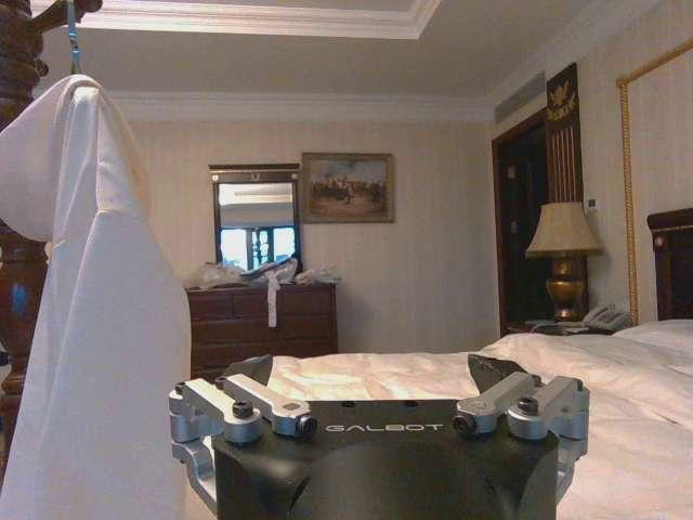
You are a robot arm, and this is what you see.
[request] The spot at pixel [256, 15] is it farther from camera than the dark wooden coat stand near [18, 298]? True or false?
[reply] true
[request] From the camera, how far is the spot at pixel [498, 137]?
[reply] Depth: 3.84m.
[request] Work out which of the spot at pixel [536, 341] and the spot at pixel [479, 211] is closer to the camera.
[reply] The closer one is the spot at pixel [536, 341].
